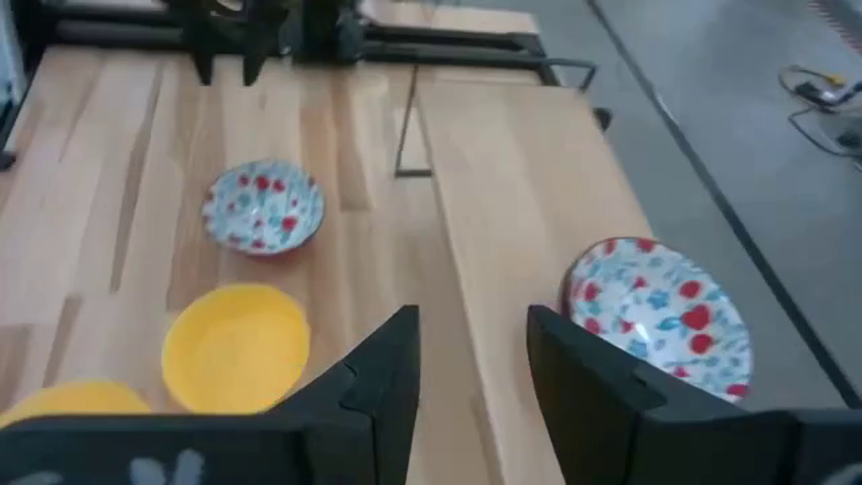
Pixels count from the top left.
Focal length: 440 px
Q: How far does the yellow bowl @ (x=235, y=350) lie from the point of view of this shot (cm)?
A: The yellow bowl @ (x=235, y=350) sits about 41.3cm away.
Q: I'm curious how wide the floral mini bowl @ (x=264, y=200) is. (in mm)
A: About 119mm across.
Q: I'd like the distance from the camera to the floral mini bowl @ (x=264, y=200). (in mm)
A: 490mm, roughly.
